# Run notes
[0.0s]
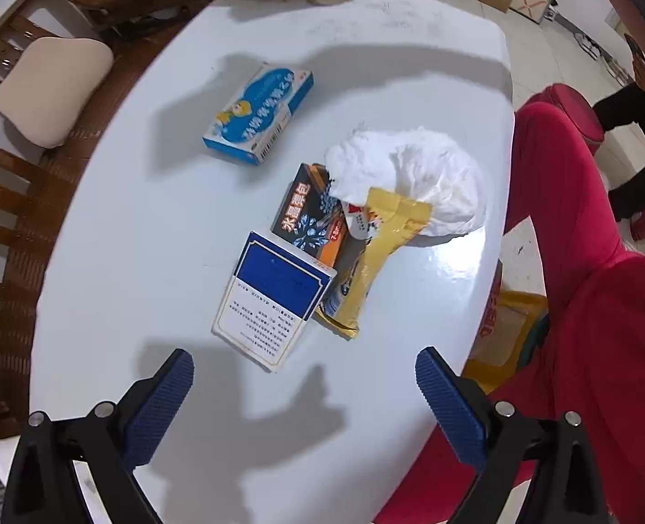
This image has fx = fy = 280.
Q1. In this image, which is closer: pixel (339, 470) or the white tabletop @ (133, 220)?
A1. pixel (339, 470)

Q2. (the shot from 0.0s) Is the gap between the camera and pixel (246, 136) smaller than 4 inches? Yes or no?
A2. no

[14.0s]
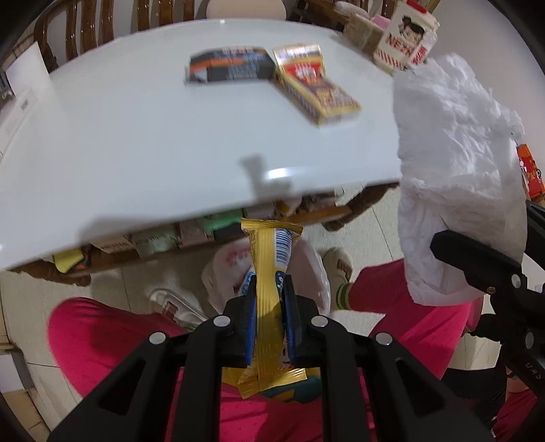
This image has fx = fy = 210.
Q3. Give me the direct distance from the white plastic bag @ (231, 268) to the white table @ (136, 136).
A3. 16.0 inches

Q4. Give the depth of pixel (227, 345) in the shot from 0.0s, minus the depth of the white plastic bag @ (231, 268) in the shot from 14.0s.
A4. -11.7 inches

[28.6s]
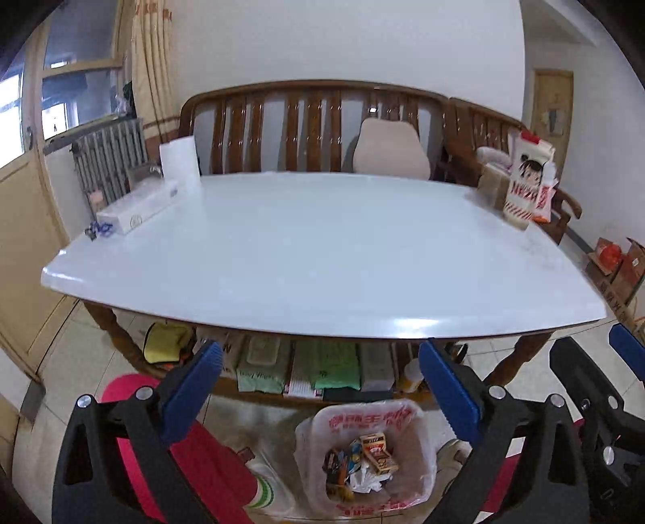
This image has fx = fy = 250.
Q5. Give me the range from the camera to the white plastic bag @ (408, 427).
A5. 16.0 inches

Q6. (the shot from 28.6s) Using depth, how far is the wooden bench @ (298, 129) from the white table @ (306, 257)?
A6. 48.8 inches

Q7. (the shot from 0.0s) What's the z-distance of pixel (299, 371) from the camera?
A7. 8.0 inches

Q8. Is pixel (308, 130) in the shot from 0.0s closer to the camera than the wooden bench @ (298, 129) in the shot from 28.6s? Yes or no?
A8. yes

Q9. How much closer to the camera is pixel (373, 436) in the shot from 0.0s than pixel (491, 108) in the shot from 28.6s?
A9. 34.2 inches

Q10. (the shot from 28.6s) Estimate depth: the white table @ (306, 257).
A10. 11.4 inches

